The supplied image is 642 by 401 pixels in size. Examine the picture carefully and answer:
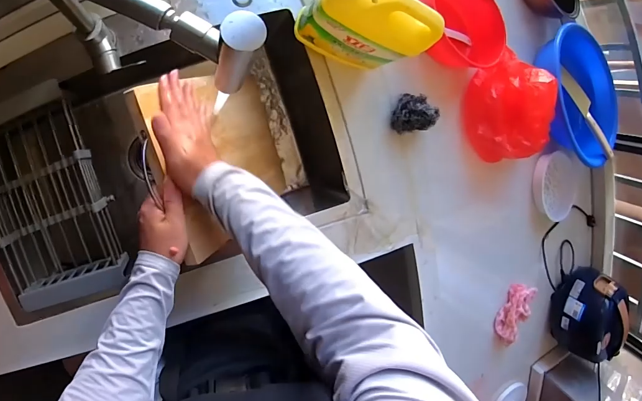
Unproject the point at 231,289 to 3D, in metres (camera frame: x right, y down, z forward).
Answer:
(-0.151, 0.152, 0.630)

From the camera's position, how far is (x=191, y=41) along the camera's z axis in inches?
10.10

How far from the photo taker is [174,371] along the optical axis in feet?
1.423

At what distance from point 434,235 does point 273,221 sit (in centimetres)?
42.8

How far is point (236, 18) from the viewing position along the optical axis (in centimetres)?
21.0

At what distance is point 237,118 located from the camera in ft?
2.055

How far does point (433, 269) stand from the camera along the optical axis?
75.8 cm

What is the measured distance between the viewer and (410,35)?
45.2cm

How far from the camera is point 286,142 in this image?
2.748 feet

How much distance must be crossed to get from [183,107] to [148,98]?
0.048m

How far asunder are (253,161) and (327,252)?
297mm

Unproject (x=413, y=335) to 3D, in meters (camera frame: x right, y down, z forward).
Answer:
(0.097, 0.125, 0.355)

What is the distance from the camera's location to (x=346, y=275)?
1.286 ft

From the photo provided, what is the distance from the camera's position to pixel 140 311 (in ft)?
1.313

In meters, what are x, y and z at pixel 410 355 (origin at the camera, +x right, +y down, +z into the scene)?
(0.088, 0.134, 0.324)

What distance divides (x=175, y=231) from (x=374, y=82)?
443 mm
